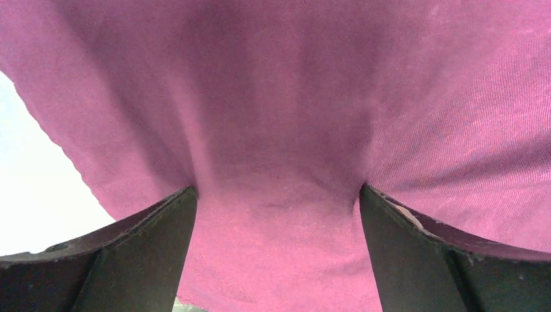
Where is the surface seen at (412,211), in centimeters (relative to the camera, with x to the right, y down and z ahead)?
(4.9, 2.0, 10.4)

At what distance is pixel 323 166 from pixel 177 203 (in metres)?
0.070

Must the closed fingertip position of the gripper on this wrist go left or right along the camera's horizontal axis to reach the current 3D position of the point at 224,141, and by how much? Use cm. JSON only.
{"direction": "left", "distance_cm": 2.4}

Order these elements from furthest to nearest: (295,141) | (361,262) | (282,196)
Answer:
(361,262)
(282,196)
(295,141)

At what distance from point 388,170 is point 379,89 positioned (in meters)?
0.044

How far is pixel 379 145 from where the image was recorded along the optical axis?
0.132m

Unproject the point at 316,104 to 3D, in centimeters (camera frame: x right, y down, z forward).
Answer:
(1.5, -2.2, 12.0)

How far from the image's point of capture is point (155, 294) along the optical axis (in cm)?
9.9

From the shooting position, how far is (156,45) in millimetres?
109

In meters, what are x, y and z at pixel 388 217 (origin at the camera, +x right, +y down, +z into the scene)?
(0.042, 0.023, 0.107)

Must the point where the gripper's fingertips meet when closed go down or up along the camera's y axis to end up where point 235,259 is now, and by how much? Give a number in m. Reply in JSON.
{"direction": "down", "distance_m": 0.051}

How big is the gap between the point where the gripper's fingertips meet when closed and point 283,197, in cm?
0.7

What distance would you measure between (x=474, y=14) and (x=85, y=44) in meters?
0.146

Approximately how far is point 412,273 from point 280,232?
94mm

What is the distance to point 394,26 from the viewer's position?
0.331 ft

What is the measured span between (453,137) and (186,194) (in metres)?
0.126

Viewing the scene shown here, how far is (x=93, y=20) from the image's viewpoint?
0.343 ft

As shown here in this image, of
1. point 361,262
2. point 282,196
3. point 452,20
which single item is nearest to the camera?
point 452,20

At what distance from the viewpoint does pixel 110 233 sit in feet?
0.280

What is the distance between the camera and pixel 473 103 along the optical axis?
0.117 meters

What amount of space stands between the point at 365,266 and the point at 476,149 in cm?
10.4

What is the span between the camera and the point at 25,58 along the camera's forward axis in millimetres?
115

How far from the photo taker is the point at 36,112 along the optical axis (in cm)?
13.0

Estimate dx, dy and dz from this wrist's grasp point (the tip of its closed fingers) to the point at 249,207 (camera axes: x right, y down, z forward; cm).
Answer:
(-1.6, 1.0, 1.1)

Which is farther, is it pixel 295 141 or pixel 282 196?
pixel 282 196

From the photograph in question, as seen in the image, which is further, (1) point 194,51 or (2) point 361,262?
(2) point 361,262

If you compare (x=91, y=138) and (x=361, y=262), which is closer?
(x=91, y=138)
